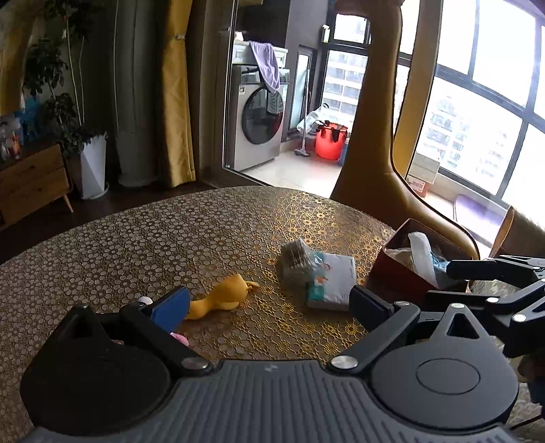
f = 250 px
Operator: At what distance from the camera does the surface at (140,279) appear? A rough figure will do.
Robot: 38 centimetres
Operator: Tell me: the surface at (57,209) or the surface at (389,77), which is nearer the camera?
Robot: the surface at (389,77)
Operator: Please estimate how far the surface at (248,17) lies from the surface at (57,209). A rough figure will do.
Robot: 219 centimetres
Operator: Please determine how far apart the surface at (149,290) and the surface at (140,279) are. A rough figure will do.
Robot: 3 centimetres
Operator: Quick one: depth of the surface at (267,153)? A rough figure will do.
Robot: 209 centimetres
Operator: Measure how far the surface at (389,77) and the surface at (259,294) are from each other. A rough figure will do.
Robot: 74 centimetres
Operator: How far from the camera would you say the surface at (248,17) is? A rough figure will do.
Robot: 173 centimetres
